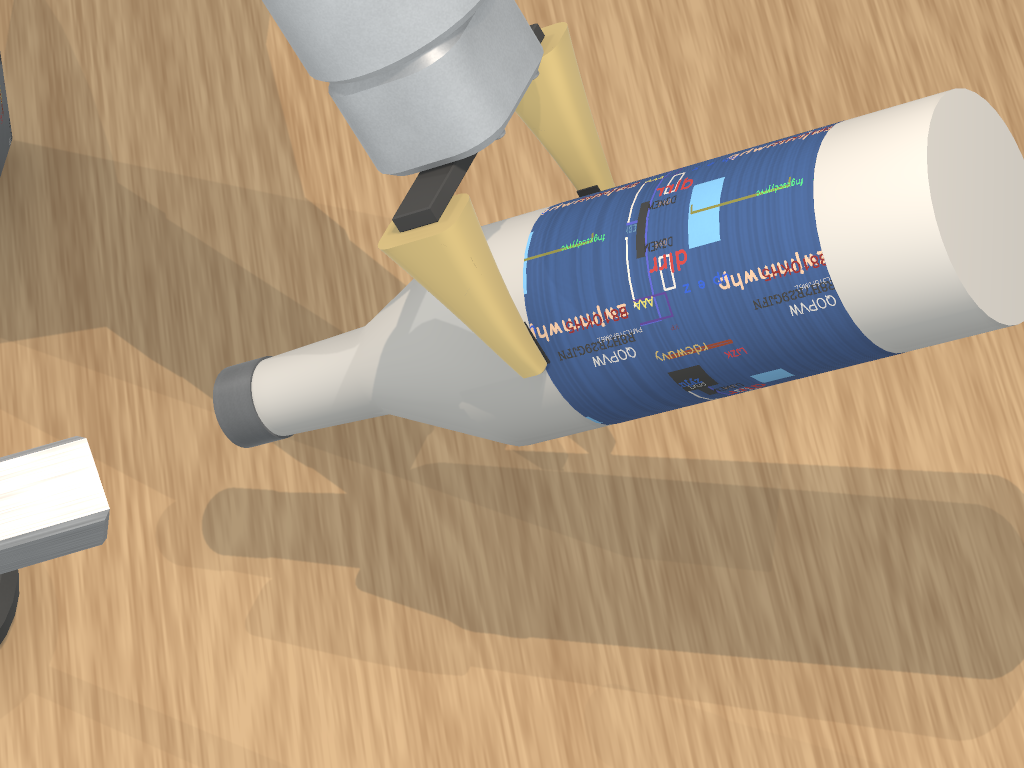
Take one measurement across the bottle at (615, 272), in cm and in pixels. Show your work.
Actual span ~ 7.5 cm
Edges: (596, 193), (651, 414)
Apparent span = sqrt((651 - 596)**2 + (414 - 193)**2) = 228 px
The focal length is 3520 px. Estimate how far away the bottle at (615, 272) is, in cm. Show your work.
Depth = focal length * actual span / apparent span = 3520 * 7.5 / 228 = 115.8 cm
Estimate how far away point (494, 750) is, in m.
1.273
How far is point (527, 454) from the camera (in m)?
1.365
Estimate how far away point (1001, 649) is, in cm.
130.4
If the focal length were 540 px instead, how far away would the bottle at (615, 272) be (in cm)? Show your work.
Depth = focal length * actual span / apparent span = 540 * 7.5 / 228 = 17.8 cm
